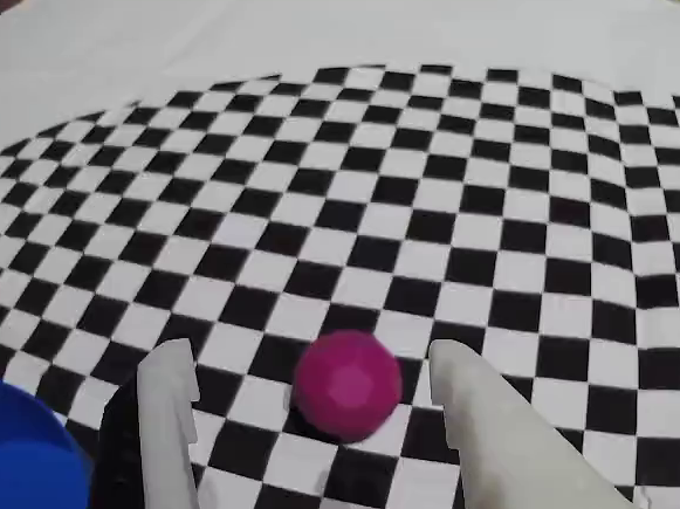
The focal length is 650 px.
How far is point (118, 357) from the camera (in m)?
0.228
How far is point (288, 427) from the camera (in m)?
0.206
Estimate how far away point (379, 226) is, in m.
0.276
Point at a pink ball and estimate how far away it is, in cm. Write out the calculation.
Position in the image: (348, 385)
Opposite edges: (314, 426), (379, 340)
Apparent span = sqrt((379 - 314)**2 + (426 - 340)**2) = 108 px
True span ~ 3.3 cm
Distance = focal length * true span / apparent span = 650 * 3.3 / 108 = 19.9 cm
